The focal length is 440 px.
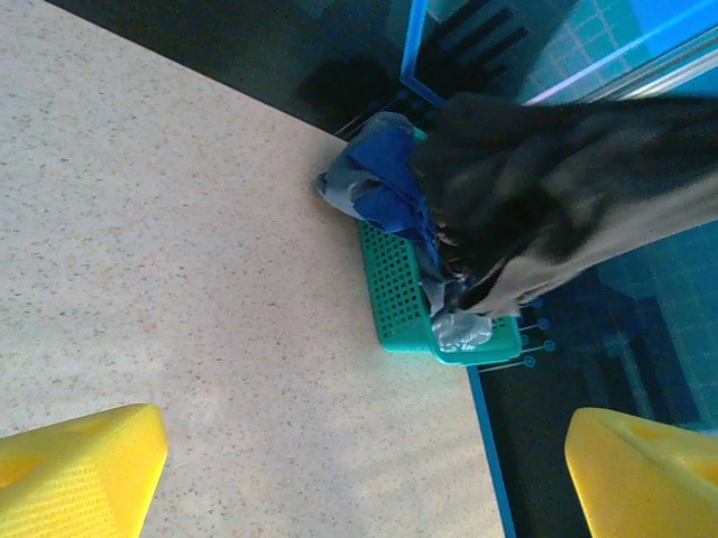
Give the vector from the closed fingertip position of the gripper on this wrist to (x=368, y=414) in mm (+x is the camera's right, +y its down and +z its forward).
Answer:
(11, 146, 447)

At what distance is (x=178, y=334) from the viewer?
0.397 meters

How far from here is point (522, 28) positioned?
0.542 m

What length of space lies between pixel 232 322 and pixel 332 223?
222 mm

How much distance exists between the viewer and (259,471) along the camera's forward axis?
411 mm

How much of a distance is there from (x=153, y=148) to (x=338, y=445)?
1.225 feet

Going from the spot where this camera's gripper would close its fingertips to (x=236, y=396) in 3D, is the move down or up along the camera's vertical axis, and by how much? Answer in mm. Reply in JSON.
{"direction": "down", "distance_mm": 89}

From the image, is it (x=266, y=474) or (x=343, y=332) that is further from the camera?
(x=343, y=332)

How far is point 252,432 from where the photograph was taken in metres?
0.419

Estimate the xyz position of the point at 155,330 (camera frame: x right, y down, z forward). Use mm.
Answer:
(-179, 54, 383)

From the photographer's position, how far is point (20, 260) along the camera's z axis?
12.84 inches

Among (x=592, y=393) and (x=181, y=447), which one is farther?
(x=592, y=393)

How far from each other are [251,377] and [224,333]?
0.052m

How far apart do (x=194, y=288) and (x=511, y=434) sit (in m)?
0.588

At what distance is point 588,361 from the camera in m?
0.674

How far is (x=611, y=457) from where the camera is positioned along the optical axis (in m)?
0.077

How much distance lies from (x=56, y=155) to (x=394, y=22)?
378 millimetres

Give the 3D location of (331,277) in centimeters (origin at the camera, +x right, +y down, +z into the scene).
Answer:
(-3.6, 1.2, 57.1)

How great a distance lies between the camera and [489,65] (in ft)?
1.954

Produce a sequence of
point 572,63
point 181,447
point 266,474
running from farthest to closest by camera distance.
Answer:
point 572,63 > point 266,474 > point 181,447

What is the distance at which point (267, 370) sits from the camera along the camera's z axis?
1.491 feet

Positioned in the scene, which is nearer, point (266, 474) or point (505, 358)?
point (266, 474)

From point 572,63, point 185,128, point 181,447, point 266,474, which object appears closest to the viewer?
point 181,447

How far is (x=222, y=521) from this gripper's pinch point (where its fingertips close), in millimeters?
354

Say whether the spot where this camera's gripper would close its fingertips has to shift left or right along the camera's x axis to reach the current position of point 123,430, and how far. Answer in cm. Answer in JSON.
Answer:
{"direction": "left", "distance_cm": 4.4}

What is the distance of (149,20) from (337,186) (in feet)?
0.866

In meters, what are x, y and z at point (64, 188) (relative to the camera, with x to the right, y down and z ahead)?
(-0.249, -0.067, 0.366)
